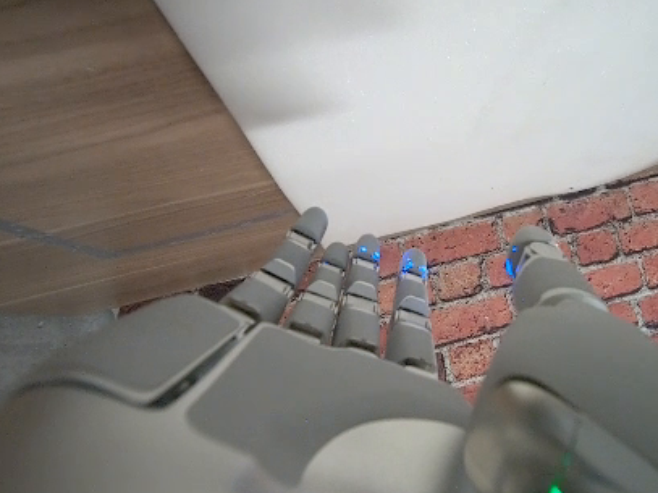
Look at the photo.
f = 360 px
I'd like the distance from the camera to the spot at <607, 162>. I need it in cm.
46.9 centimeters

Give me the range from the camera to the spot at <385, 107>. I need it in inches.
10.2 inches

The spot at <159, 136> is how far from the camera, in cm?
27.3 centimeters

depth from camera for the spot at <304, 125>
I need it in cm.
26.2 centimeters

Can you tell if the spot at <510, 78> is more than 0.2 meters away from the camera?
yes

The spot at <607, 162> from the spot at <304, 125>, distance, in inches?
18.6 inches

